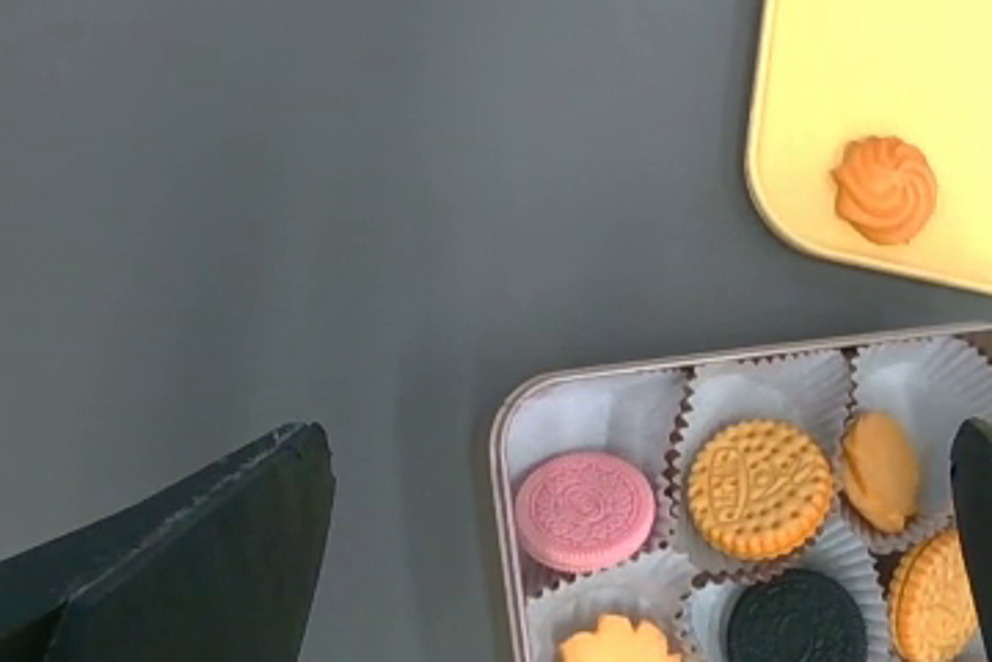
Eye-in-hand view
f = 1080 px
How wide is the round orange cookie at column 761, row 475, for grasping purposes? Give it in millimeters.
Around 46 millimeters, I'd say.
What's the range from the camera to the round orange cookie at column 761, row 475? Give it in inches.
13.9 inches.
